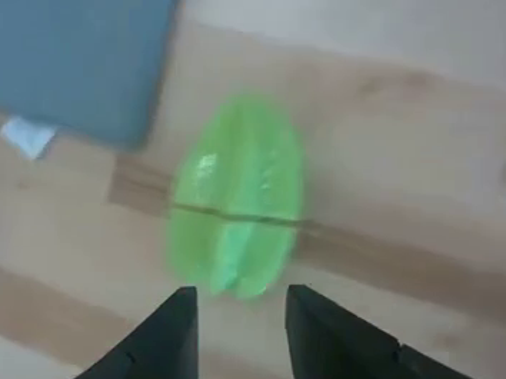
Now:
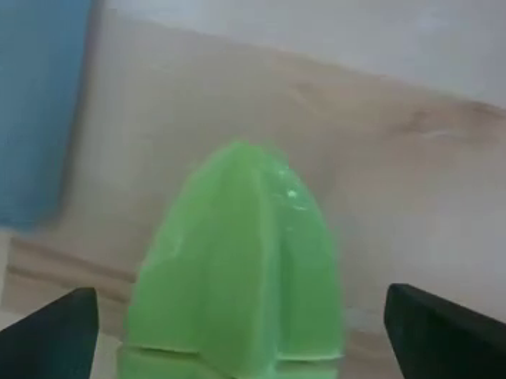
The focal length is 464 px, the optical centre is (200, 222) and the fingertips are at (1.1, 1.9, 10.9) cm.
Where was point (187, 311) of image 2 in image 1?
[205, 182]
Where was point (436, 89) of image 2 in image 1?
[389, 63]
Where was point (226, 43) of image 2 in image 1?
[255, 36]
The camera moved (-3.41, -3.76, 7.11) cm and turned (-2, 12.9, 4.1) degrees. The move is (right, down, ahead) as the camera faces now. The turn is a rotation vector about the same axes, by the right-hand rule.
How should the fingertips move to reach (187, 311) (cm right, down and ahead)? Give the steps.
Match in image 1: (205, 182)
Lens distortion: small
With the camera's turn undone = (205, 182) rotated by (2, -12.9, -4.1) degrees = (95, 168)
Shift in y = 168 - 311 = -143 px
Pixels from centre = 168 - 222 = -54 px
Depth = (focal length * move down - pixels from centre * move ahead) / shift = (464 * (-3.76) - (-54) * 7.11) / (-143) = (-1744.64 - (-383.94)) / (-143) = -1360.7 / (-143) = 9.5 cm
Right of the camera = (x - centre x) * depth / focal length = (187 - 200) * 9.5 / 464 = -0.3 cm
Down from the camera = (y - centre y) * depth / focal length = (311 - 222) * 9.5 / 464 = 1.8 cm
From the fingertips = (right, down, depth) - fingertips = (-0.3, 1.8, 9.5) - (1.1, 1.9, 10.9) = (-1.4, -0.1, -1.4) cm
Between the fingers? yes
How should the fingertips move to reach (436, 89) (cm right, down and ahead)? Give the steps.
Match in image 1: (389, 63)
Lens distortion: small
With the camera's turn undone = (389, 63) rotated by (2, -12.9, -4.1) degrees = (266, 46)
Shift in x = 266 - 436 = -170 px
Pixels from centre = 266 - 200 = 66 px
Depth = (focal length * move right - pixels from centre * move ahead) / shift = (464 * (-3.41) - 66 * 7.11) / (-170) = (-1582.24 - 469.26) / (-170) = -2051.5 / (-170) = 12.1 cm
Right of the camera = (x - centre x) * depth / focal length = (436 - 200) * 12.1 / 464 = 6.2 cm
Down from the camera = (y - centre y) * depth / focal length = (89 - 222) * 12.1 / 464 = -3.5 cm
From the fingertips = (right, down, depth) - fingertips = (6.2, -3.5, 12.1) - (1.1, 1.9, 10.9) = (5.1, -5.4, 1.2) cm
Between the fingers? no
